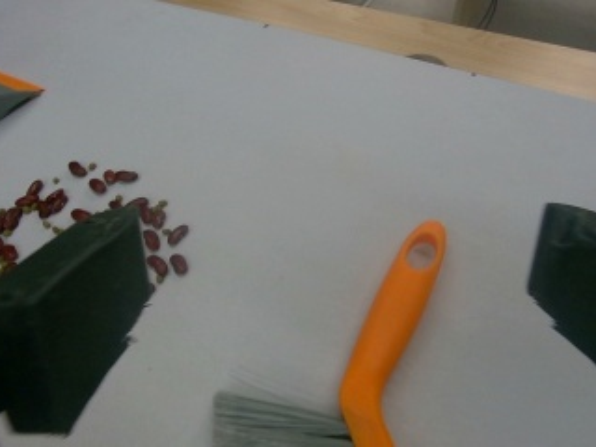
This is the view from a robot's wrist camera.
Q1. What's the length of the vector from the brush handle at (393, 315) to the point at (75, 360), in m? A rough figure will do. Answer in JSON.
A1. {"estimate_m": 0.16}

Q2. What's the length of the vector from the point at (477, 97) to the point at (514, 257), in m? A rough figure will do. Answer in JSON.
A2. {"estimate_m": 0.14}

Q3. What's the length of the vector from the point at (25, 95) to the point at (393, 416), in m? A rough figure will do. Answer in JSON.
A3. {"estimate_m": 0.38}

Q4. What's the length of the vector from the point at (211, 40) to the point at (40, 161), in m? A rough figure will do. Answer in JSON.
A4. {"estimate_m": 0.19}

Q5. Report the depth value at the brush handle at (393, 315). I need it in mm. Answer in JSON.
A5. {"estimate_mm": 198}

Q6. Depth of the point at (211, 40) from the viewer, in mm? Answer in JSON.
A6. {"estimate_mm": 392}

